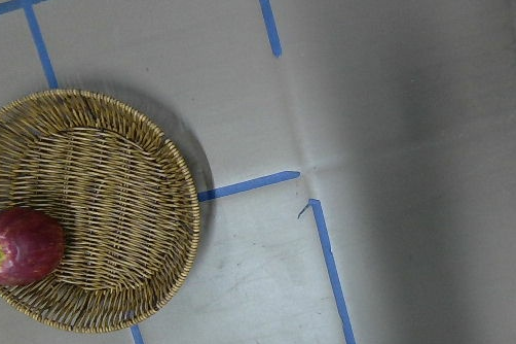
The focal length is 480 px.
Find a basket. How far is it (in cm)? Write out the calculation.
Position in the image: (79, 158)
Opposite edges: (96, 94), (96, 332)
Span in pixels = 332 - 94 = 238 px
Physical span ≈ 24.7 cm
Depth = focal length × physical span / span in pixels = 480 × 24.7 / 238 = 49.8 cm
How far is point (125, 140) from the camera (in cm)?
48.1
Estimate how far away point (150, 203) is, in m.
0.495
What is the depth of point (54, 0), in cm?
46.7
